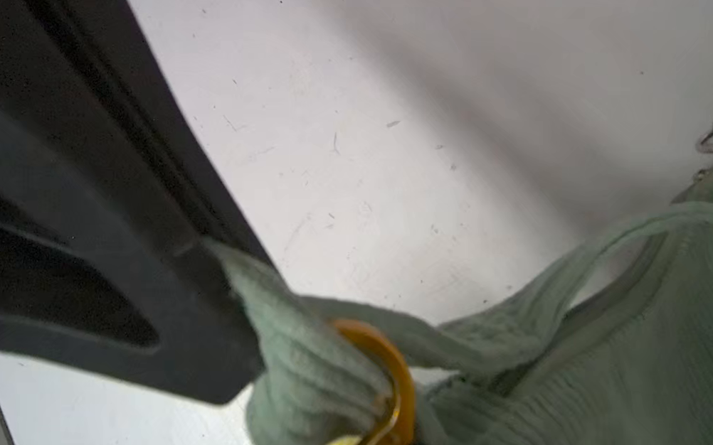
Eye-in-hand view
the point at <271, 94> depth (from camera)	30 centimeters
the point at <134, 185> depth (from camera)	6 centimeters
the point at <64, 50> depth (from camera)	6 centimeters
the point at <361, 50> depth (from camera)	30 centimeters
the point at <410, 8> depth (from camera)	30 centimeters
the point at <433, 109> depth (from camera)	28 centimeters
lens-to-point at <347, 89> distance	29 centimeters
